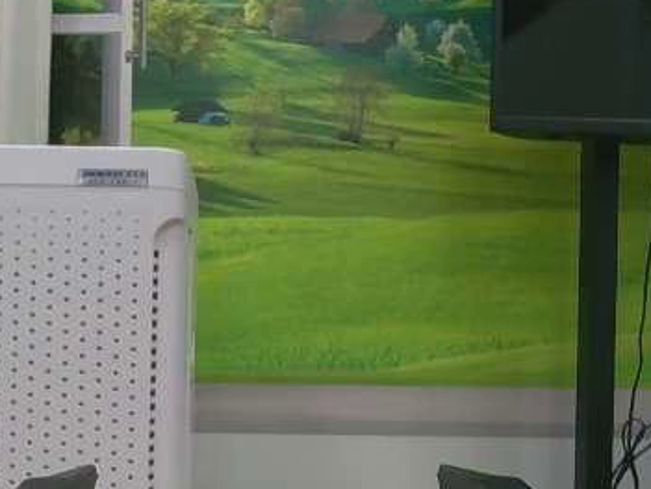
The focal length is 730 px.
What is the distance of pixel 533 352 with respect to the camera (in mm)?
1270

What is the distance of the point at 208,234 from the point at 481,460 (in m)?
0.601

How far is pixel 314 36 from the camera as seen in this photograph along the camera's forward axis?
1.274 metres

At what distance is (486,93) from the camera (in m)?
1.297

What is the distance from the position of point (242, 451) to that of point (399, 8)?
79.9 cm

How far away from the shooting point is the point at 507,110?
1.028 metres

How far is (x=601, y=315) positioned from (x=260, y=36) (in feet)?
2.328

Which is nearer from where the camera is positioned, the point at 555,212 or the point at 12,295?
the point at 12,295

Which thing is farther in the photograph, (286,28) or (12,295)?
(286,28)

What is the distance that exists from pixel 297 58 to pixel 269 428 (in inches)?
24.88

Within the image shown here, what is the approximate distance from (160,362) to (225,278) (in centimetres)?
51.6

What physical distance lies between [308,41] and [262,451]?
27.61 inches

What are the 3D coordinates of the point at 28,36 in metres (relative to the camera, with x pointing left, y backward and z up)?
(0.461, -1.105, 0.325)

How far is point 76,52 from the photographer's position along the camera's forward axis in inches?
48.22

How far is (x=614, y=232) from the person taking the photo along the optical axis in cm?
115.3

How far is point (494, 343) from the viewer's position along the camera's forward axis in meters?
1.264

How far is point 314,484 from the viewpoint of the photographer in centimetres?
121.4

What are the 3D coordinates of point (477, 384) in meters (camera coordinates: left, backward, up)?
(-0.254, -1.255, -0.239)

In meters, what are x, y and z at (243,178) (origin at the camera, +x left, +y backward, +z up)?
(0.141, -1.239, 0.110)

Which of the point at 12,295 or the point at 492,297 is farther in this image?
the point at 492,297

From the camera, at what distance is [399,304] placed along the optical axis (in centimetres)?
125.1
